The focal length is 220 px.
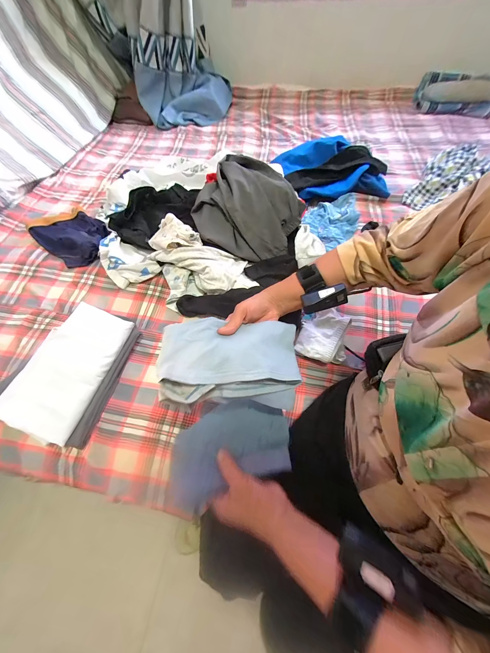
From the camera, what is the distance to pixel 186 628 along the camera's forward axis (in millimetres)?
736

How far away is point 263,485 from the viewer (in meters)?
0.301

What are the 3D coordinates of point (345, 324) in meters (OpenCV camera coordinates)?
(0.226, -0.006, 0.505)

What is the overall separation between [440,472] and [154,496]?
459mm

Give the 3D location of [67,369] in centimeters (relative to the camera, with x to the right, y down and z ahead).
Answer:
(-35.4, 8.6, 44.9)

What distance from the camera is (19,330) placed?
0.551 meters

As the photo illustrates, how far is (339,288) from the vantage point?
1.144 ft

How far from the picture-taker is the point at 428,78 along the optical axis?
100.5 centimetres

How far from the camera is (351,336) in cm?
53.6

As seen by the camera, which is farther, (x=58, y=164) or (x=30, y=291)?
(x=58, y=164)

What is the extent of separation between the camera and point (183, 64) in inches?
40.83

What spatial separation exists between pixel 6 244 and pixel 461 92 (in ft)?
6.175

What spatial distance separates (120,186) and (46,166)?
37.5 centimetres

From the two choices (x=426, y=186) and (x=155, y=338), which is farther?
(x=426, y=186)

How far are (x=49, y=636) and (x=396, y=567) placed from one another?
3.168 ft

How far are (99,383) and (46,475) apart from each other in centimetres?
20.0

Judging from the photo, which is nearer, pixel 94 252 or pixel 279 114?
pixel 94 252

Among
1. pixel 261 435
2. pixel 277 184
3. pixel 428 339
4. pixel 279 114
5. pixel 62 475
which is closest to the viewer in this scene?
pixel 428 339

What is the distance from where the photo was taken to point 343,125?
98.9cm

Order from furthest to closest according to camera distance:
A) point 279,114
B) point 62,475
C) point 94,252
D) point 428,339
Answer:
point 279,114 → point 94,252 → point 62,475 → point 428,339

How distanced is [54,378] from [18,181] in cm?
77.8

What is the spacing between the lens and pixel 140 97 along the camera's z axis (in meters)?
1.041

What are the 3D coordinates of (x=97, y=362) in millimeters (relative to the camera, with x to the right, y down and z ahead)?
(-304, 74, 462)
